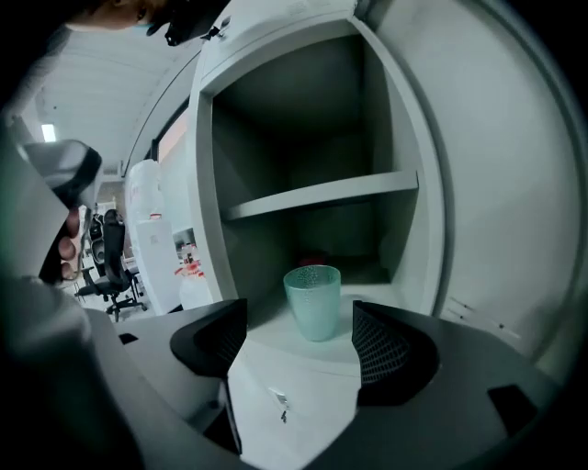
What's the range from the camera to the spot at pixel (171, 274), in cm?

about 79.5 centimeters

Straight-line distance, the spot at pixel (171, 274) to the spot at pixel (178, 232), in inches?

about 43.3 inches

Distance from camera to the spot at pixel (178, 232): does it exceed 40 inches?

yep

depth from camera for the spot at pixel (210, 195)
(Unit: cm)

about 17.5 centimeters

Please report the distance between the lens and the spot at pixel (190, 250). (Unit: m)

about 1.058 meters

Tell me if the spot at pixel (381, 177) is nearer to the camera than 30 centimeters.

yep

